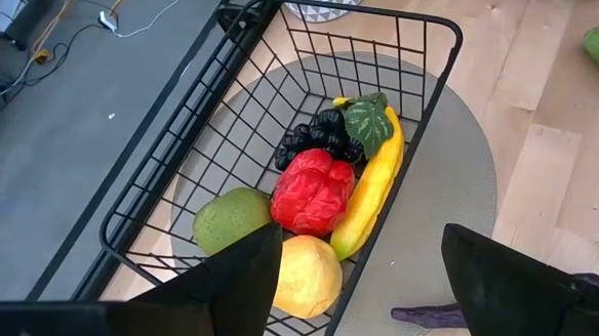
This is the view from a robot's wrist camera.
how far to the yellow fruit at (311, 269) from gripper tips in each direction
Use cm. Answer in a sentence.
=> 2.6 cm to the left, 9.8 cm down and 12.9 cm forward to get there.
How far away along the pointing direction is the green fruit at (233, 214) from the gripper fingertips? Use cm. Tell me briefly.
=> Estimated 18.8 cm.
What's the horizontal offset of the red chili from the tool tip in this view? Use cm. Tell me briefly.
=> Approximately 2.4 cm to the left.
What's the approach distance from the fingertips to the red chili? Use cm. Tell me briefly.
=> Approximately 17.1 cm.
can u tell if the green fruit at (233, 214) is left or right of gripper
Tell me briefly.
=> Going by the photo, left.
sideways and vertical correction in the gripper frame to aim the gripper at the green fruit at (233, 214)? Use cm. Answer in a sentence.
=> To center the green fruit at (233, 214) on the tool axis, the gripper moves 10.3 cm to the left and 7.7 cm down.
